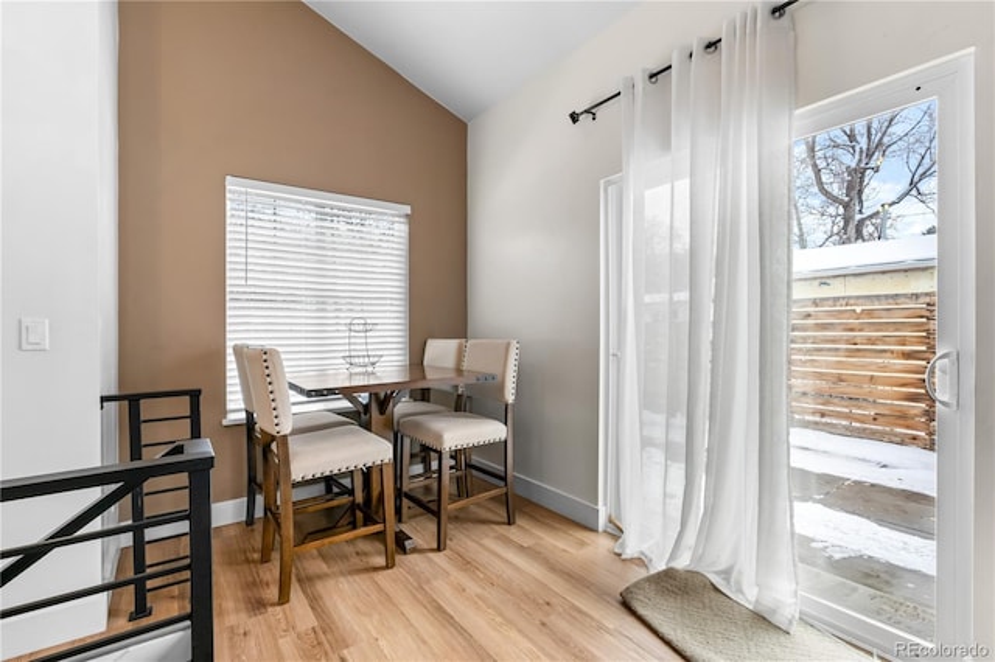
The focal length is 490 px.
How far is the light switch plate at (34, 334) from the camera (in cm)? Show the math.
Edges: (34, 317), (34, 351)
True size ≈ 11.6 cm
Size in pixels = 351 - 317 = 34 px
Depth = focal length · true size / size in pixels = 490 · 11.6 / 34 = 167.2 cm
